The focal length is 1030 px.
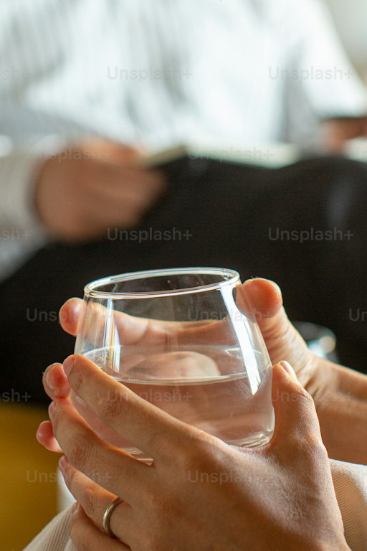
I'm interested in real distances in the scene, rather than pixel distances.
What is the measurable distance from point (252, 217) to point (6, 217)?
48cm

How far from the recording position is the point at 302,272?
1.32 metres

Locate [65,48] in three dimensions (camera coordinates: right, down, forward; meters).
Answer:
(-0.23, -0.45, 2.01)

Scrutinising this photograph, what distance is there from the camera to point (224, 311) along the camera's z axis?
643 millimetres

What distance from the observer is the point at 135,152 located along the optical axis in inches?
66.0

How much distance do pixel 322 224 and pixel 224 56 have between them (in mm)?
951

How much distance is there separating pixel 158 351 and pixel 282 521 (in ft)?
0.40

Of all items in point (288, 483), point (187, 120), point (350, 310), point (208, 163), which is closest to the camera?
point (288, 483)

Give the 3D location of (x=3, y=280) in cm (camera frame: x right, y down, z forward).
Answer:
(-30, 1, 173)

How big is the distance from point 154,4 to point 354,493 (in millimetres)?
1628

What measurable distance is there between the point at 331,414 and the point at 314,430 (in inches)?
7.2

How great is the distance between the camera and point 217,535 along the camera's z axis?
581 millimetres

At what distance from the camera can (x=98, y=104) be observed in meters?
2.03

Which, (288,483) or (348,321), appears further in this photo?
(348,321)

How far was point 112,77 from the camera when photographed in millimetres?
2048

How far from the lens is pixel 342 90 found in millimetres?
2287

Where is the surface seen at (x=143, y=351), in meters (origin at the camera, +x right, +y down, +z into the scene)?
(-0.02, 0.05, 0.62)

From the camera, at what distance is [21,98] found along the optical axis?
6.44ft

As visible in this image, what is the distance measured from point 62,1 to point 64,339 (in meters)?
0.85

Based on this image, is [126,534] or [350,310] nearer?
[126,534]

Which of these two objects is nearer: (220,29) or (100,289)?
(100,289)

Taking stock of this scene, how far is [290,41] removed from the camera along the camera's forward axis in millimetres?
2272

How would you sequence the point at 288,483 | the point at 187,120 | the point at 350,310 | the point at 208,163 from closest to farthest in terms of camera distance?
the point at 288,483, the point at 350,310, the point at 208,163, the point at 187,120
